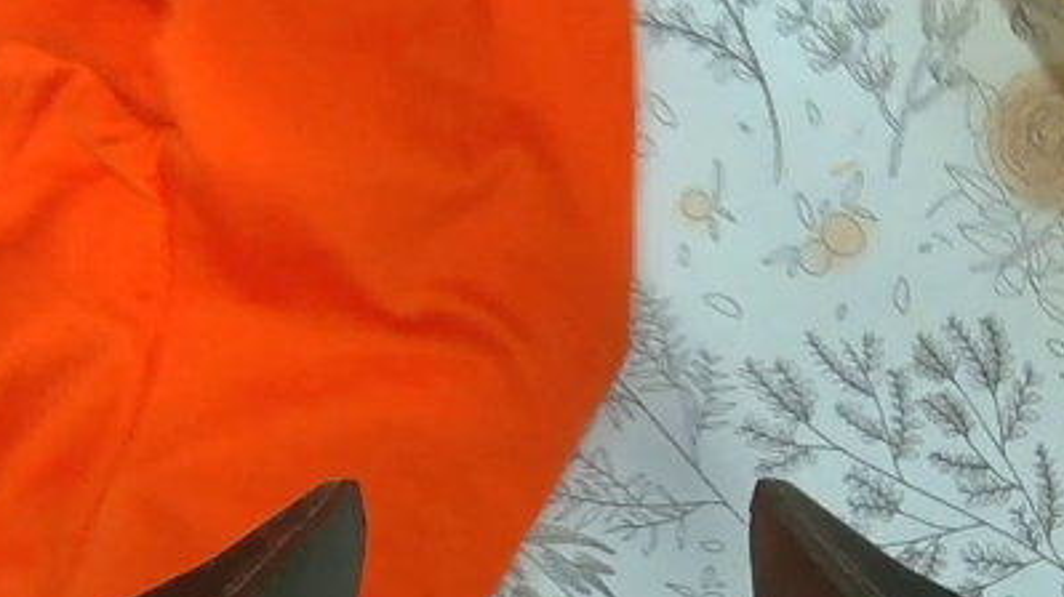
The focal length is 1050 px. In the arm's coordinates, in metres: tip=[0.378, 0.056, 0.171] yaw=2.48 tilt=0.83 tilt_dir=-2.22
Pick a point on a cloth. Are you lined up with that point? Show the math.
Cloth: at (246, 113)
Going straight down, the gripper lands at: (565, 417)
Error right in the picture ≈ -0.081 m
Error up in the picture ≈ 0.079 m
Picture right, in the arm's axes = (cos(yaw), sin(yaw)) = (cos(2.48), sin(2.48)) = (-0.789, 0.614)
Picture up, in the arm's axes = (-sin(yaw), cos(yaw)) = (-0.614, -0.789)
Move = error right × picture right + error up × picture up = -0.081 × (-0.789, 0.614) + 0.079 × (-0.614, -0.789) = (0.015, -0.112) m
Goal = tip + move = (0.378, 0.056) + (0.015, -0.112) = (0.393, -0.056) m
Length of the move = √(0.015² + (-0.112)²) = 0.113 m
Lined up (within 0.02 m)? 0.113 ≥ 0.02, so no
